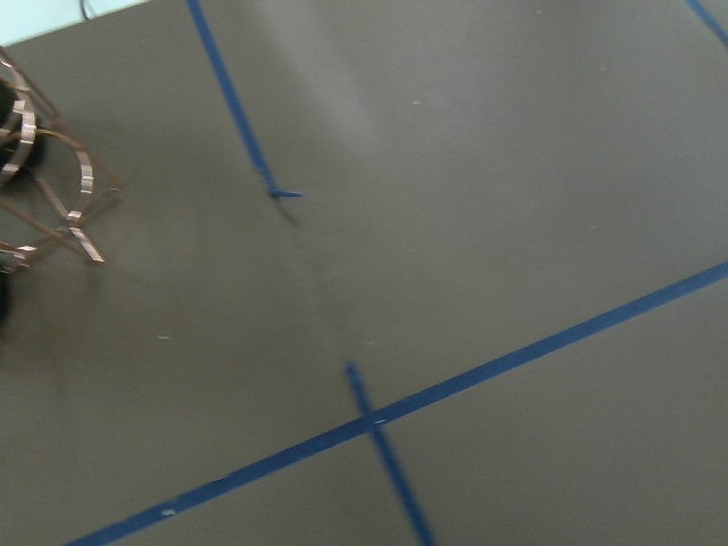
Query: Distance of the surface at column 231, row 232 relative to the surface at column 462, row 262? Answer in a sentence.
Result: It's about 16.8 centimeters.
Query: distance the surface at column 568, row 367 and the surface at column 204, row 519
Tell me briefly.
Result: approx 24.7 centimeters
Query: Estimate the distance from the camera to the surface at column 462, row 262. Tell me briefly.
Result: Roughly 37.3 centimeters from the viewpoint.
